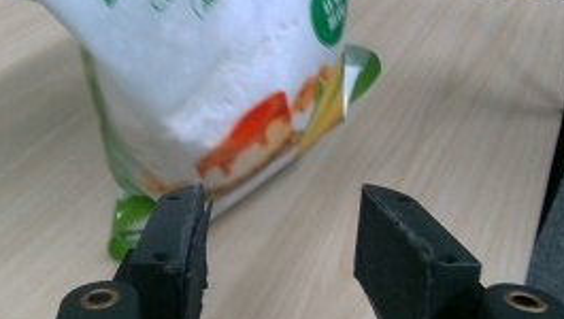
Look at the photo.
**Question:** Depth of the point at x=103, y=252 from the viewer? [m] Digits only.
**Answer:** 0.186

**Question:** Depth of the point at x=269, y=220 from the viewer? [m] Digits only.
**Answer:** 0.211

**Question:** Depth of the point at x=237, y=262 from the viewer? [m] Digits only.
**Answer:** 0.193

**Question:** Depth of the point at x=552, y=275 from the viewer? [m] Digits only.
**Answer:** 1.004

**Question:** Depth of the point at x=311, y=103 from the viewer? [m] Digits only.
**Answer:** 0.197

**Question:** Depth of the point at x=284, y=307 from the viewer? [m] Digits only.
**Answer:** 0.182

